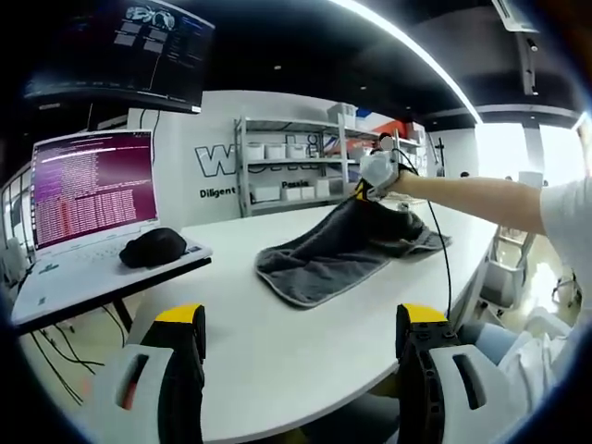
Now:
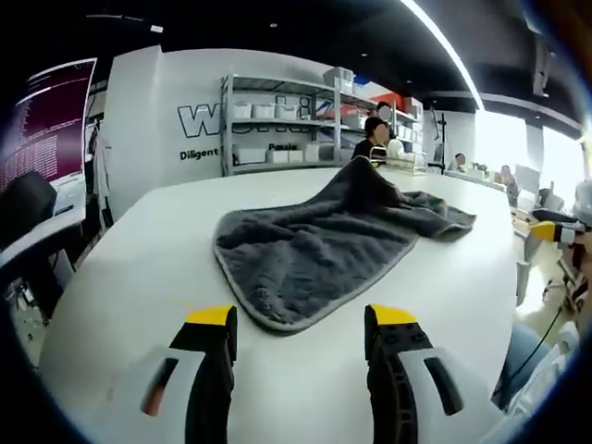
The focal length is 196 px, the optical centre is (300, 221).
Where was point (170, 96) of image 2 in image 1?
[188, 138]
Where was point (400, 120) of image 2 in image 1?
[404, 147]
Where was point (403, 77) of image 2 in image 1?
[402, 104]
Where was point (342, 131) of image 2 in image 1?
[349, 165]
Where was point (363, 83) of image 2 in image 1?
[365, 116]
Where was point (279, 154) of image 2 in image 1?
[293, 191]
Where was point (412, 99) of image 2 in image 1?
[413, 124]
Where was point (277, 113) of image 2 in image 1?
[288, 153]
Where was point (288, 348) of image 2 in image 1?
[305, 314]
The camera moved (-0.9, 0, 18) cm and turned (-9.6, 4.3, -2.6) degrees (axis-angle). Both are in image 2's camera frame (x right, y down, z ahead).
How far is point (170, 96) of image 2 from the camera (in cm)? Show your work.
Match in image 1: (188, 138)
Lens distortion: too large to triangulate
Depth ~ 178.3 cm
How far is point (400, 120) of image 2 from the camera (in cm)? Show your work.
Match in image 1: (404, 147)
Lens distortion: too large to triangulate
Depth ~ 395.0 cm
